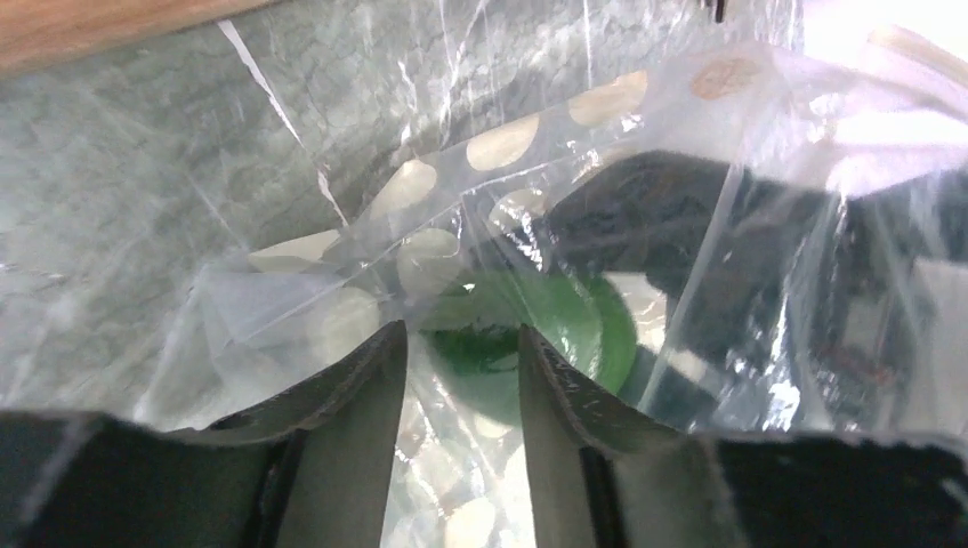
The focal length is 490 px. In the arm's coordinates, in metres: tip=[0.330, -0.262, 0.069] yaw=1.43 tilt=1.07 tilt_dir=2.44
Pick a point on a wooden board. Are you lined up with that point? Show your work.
Wooden board: at (55, 31)
Going straight down, the gripper lands at: (373, 317)
Offset right in the picture ≈ -0.090 m
Offset up in the picture ≈ 0.075 m
Picture right, in the arm's axes = (cos(yaw), sin(yaw)) = (cos(1.43), sin(1.43)) = (0.140, 0.990)
Picture up, in the arm's axes = (-sin(yaw), cos(yaw)) = (-0.990, 0.140)
Move = offset right · picture right + offset up · picture up = -0.090 · (0.140, 0.990) + 0.075 · (-0.990, 0.140) = (-0.087, -0.079) m
Target = tip + move = (0.330, -0.262) + (-0.087, -0.079) = (0.243, -0.341) m
Length of the move = √((-0.087)² + (-0.079)²) = 0.118 m
Lined up (within 0.02 m)? 0.118 ≥ 0.02, so no
